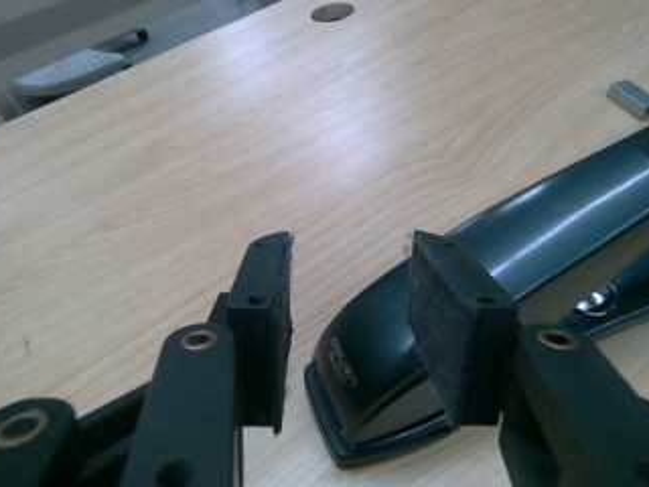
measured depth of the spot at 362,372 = 16 cm
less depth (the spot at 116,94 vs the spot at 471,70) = the spot at 471,70
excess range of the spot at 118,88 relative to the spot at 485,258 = 30 cm
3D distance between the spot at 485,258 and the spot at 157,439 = 12 cm
